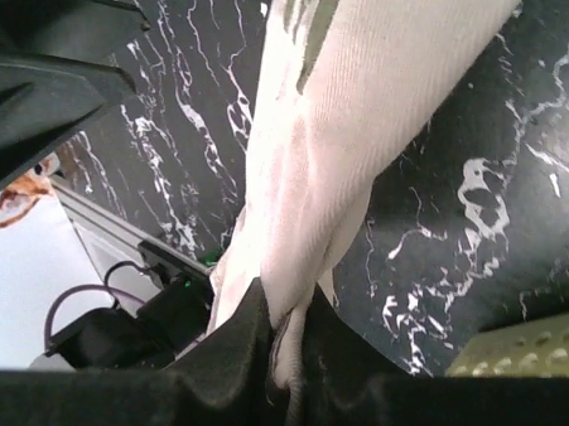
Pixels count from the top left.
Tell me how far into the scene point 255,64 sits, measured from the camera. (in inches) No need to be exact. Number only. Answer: 11
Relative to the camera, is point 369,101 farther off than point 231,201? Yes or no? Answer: No
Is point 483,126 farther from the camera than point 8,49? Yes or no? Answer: Yes
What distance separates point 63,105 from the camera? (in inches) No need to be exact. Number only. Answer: 8
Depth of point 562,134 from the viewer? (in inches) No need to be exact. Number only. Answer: 8
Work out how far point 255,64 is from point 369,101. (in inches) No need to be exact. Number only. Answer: 8
